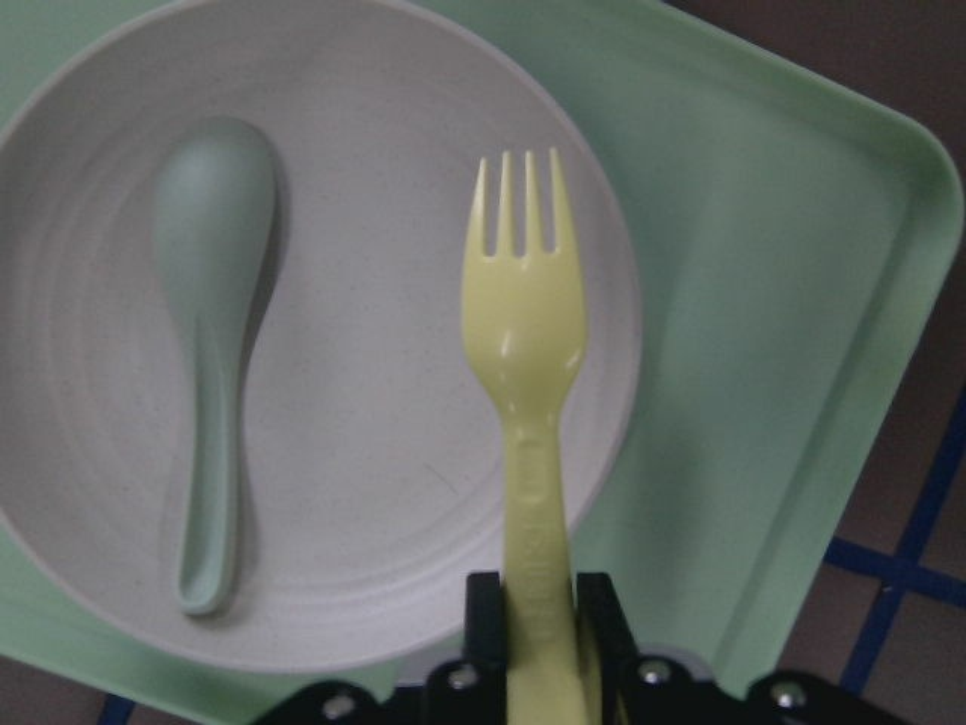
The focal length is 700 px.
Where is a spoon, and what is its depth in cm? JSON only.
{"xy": [216, 182], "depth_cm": 20.5}
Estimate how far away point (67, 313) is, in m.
0.22
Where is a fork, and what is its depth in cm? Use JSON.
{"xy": [524, 317], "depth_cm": 17.5}
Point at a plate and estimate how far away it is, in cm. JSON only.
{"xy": [381, 104], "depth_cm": 22.0}
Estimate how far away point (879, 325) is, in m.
0.24
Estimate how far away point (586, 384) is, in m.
0.22
